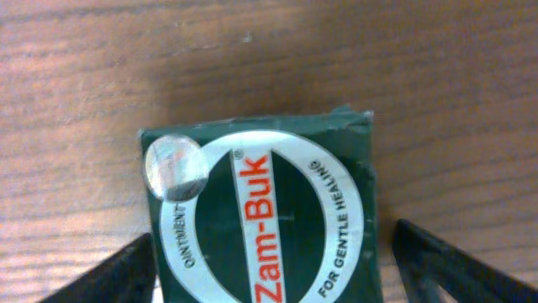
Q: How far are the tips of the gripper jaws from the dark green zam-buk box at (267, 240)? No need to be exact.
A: 2cm
